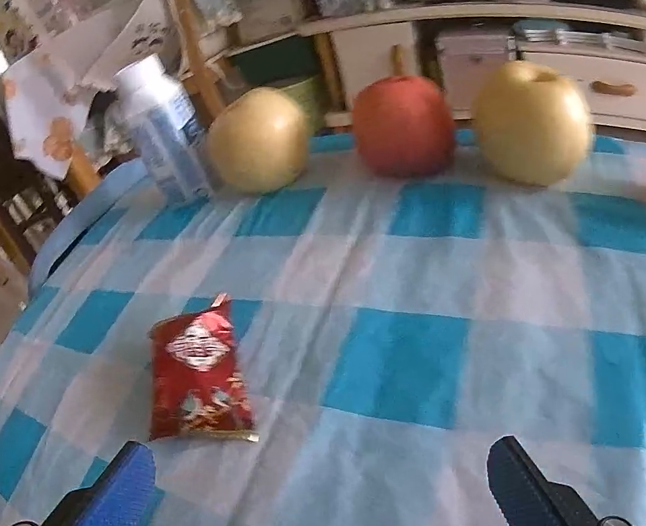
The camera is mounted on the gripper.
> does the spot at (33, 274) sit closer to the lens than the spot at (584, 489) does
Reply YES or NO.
NO
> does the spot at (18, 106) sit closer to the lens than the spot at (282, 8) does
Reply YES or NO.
YES
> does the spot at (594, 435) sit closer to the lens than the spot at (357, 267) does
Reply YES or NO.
YES
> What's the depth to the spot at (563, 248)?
About 194 mm
